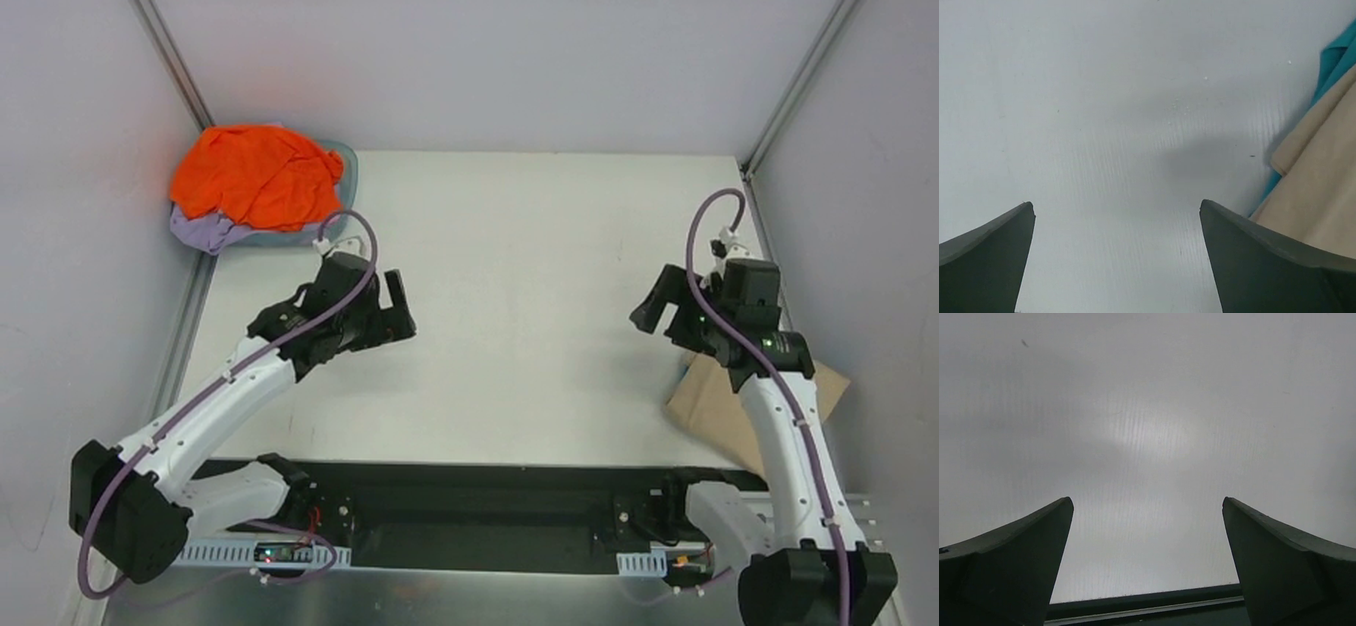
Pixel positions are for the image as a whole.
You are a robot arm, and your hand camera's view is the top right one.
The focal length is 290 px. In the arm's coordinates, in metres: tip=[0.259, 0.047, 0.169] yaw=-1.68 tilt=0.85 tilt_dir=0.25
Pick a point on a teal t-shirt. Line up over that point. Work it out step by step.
Teal t-shirt: pixel (1339, 63)
Going straight down, the gripper lands at: (1179, 174)
Offset right in the picture ≈ 0.134 m
Offset up in the picture ≈ 0.099 m
Picture right, in the arm's axes = (cos(yaw), sin(yaw)) = (cos(-1.68), sin(-1.68)) = (-0.109, -0.994)
Picture up, in the arm's axes = (-sin(yaw), cos(yaw)) = (0.994, -0.109)
Move = offset right × picture right + offset up × picture up = 0.134 × (-0.109, -0.994) + 0.099 × (0.994, -0.109) = (0.084, -0.144) m
Target = tip + move = (0.259, 0.047) + (0.084, -0.144) = (0.343, -0.097) m
Length of the move = √(0.084² + (-0.144)²) = 0.167 m
Lined up before moving (within 0.02 m)? 0.167 ≥ 0.02, so no
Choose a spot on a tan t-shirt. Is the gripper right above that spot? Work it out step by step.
Tan t-shirt: pixel (1326, 185)
Going straight down, the gripper lands at: (1179, 174)
Offset right in the picture ≈ 0.127 m
Offset up in the picture ≈ -0.001 m
Picture right, in the arm's axes = (cos(yaw), sin(yaw)) = (cos(-1.68), sin(-1.68)) = (-0.109, -0.994)
Picture up, in the arm's axes = (-sin(yaw), cos(yaw)) = (0.994, -0.109)
Move = offset right × picture right + offset up × picture up = 0.127 × (-0.109, -0.994) + (-0.001) × (0.994, -0.109) = (-0.015, -0.126) m
Target = tip + move = (0.259, 0.047) + (-0.015, -0.126) = (0.244, -0.079) m
Length of the move = √((-0.015)² + (-0.126)²) = 0.127 m
Lined up (within 0.02 m)? 0.127 ≥ 0.02, so no
